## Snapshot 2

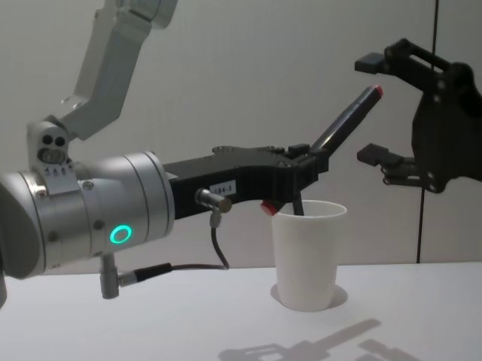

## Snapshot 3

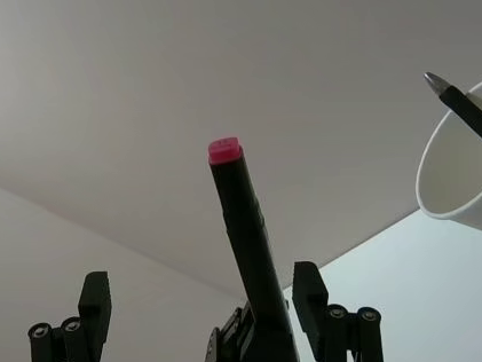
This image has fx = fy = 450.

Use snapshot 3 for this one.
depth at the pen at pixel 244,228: 18.5 centimetres
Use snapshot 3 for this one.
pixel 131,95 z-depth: 49.6 centimetres
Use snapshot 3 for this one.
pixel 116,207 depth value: 76.6 centimetres
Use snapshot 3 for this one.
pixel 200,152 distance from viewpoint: 55.2 centimetres
